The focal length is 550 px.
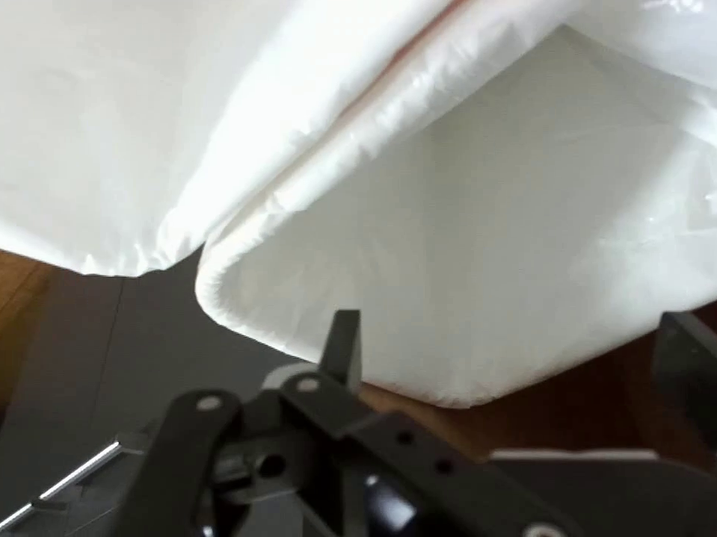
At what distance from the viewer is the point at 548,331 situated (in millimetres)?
406

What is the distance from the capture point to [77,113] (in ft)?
0.90

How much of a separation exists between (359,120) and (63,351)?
2.633 ft

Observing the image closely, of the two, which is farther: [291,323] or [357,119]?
[291,323]

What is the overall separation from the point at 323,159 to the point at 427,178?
24.0 centimetres

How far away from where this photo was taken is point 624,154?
393 millimetres

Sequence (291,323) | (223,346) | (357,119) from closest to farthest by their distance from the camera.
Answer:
(357,119) → (291,323) → (223,346)

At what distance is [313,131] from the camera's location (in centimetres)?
21.0

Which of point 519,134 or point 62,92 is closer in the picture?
point 62,92

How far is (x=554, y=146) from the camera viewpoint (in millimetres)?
428

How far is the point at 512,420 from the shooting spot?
0.44 metres

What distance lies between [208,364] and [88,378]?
0.31m

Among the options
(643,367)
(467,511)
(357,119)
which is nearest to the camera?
(467,511)

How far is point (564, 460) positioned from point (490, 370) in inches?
13.55

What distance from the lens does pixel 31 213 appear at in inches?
10.32

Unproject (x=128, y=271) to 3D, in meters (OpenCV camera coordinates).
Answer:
(-0.112, 0.001, 0.279)

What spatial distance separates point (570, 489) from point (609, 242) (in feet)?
1.11

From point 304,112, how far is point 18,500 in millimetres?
778

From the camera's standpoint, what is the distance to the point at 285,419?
11.4 centimetres

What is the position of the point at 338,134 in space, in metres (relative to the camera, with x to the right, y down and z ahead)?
(-0.008, -0.052, 0.215)

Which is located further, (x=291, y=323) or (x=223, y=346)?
(x=223, y=346)

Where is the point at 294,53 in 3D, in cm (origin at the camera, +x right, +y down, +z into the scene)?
(-2.4, -8.0, 20.7)

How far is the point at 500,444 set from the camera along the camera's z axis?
435 millimetres
